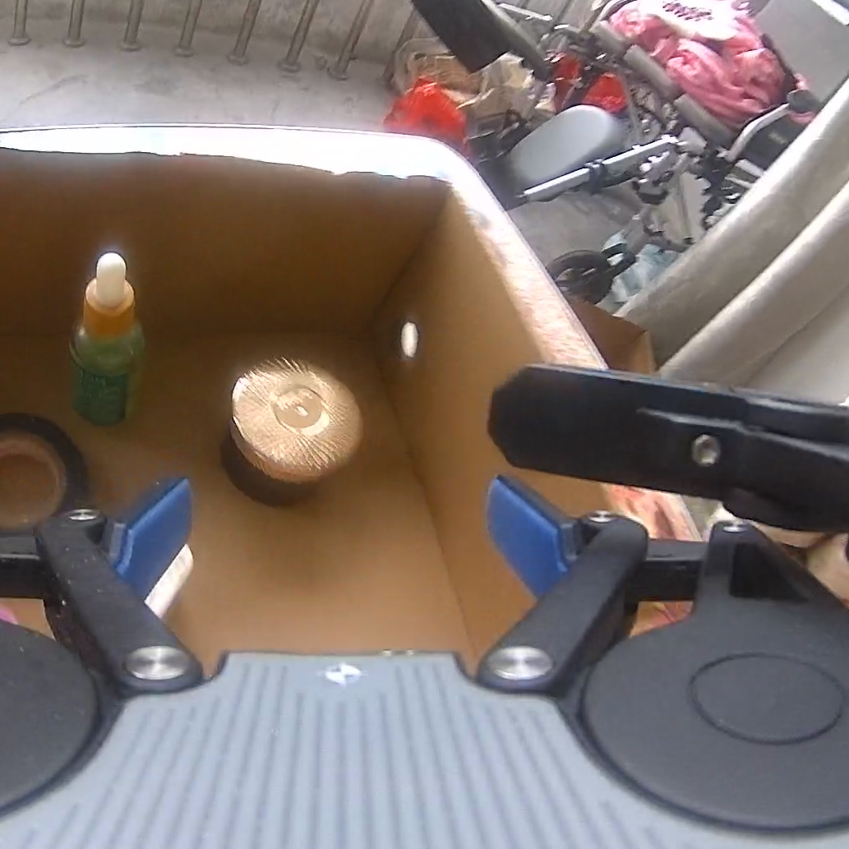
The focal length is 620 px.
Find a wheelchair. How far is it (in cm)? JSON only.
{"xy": [664, 110], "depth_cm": 107.0}
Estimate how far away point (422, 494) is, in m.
0.30
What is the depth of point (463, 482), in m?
0.27
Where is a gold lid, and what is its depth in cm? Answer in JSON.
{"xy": [294, 431], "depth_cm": 24.7}
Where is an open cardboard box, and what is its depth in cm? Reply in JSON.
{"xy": [508, 307], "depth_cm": 24.9}
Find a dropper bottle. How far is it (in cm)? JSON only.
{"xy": [107, 348], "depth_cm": 23.3}
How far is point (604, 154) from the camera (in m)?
0.91
